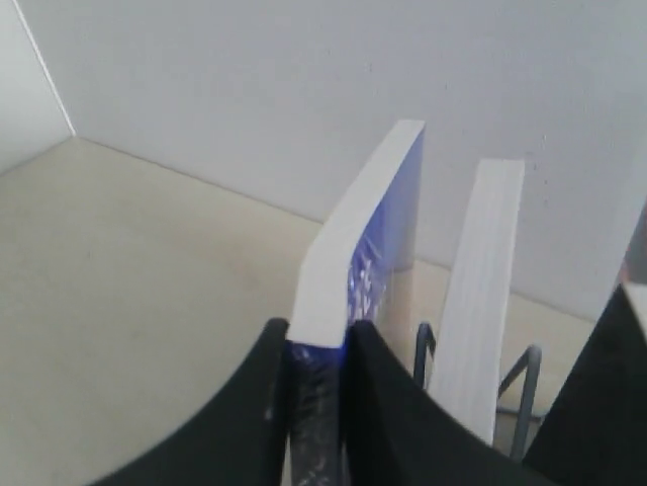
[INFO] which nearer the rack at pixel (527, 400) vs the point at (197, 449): The point at (197, 449).
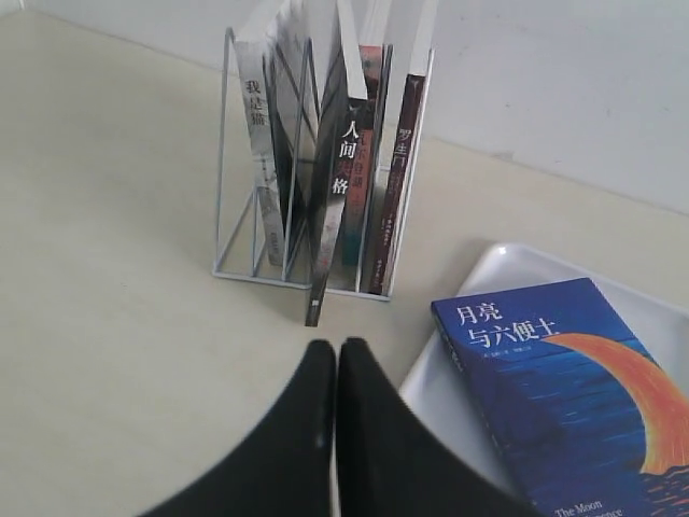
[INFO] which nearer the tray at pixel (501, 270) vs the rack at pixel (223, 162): The tray.
